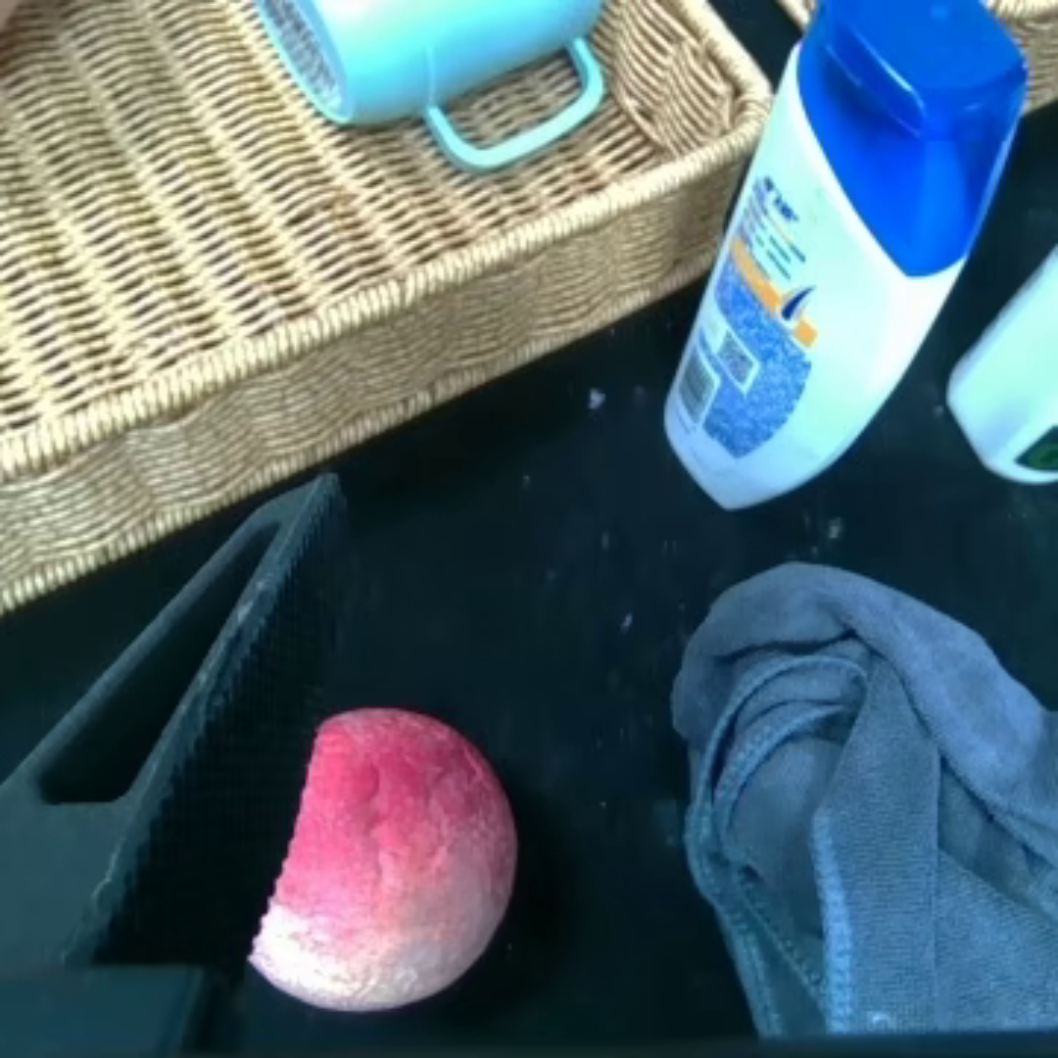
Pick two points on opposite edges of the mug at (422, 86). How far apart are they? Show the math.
True span ≈ 10.6 cm
Opposite edges: (301, 86), (603, 86)
Span in the image = 603 - 301 = 302 px
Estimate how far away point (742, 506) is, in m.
0.308
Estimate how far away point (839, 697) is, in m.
0.244
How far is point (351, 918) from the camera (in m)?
0.193
